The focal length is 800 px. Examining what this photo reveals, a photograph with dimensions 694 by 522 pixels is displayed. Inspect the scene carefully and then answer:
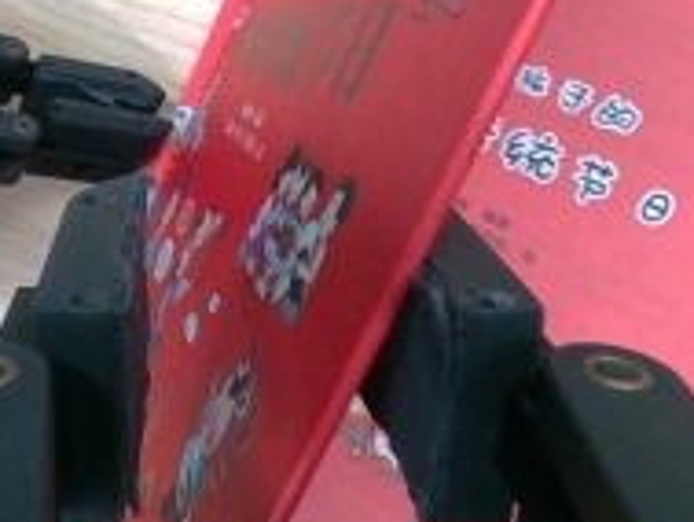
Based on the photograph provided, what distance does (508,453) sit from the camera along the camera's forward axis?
8.0 centimetres

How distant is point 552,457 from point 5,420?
0.045 meters

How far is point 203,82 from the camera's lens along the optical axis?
235 mm

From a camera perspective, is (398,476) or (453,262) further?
(398,476)

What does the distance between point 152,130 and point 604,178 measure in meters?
0.125

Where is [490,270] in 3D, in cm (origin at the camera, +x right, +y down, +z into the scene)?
(1.4, 0.1, 8.3)

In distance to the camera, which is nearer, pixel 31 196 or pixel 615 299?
pixel 615 299

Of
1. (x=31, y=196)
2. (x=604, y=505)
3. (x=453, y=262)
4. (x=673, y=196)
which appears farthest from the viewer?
(x=31, y=196)

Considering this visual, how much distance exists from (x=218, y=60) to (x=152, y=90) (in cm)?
2.2

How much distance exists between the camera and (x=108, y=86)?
8.89 inches

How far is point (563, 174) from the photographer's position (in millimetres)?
233

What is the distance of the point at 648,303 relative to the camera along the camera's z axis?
23.5cm

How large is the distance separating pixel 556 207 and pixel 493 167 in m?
0.020

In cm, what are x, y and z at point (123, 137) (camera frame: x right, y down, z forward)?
(-6.3, -3.4, 21.6)

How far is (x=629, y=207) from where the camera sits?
0.763ft

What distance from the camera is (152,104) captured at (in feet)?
0.767

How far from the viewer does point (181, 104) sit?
9.33 inches
